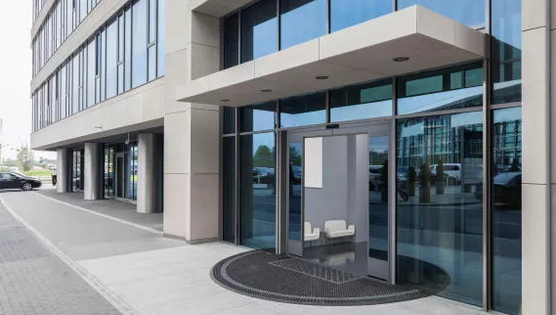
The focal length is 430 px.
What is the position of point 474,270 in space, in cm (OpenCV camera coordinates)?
(267, 153, 574)

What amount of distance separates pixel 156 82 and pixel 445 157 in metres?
9.42

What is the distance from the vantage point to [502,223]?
544 centimetres

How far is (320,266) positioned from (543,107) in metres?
4.84

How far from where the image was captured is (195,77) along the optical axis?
10.3 metres

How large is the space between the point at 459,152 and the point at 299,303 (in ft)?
10.0

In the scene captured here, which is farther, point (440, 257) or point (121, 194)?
point (121, 194)

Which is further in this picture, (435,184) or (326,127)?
(326,127)

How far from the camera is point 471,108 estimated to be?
19.0ft

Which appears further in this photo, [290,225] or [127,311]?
[290,225]

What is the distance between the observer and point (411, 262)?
656 centimetres

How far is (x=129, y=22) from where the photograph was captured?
15532 millimetres

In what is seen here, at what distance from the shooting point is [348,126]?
24.9 feet

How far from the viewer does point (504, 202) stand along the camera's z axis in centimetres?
543

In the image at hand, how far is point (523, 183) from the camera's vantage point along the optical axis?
454 cm

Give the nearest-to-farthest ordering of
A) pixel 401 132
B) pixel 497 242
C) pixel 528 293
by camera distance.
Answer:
pixel 528 293
pixel 497 242
pixel 401 132

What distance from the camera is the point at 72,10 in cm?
2267

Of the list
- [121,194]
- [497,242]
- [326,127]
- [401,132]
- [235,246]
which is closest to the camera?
[497,242]

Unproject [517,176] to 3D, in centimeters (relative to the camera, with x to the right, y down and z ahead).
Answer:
(301, 24, 532)

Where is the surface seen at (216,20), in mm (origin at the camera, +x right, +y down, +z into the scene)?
(-1543, -3444, 10759)

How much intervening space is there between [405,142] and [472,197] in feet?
4.41

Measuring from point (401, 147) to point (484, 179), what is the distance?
143 centimetres

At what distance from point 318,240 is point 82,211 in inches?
454
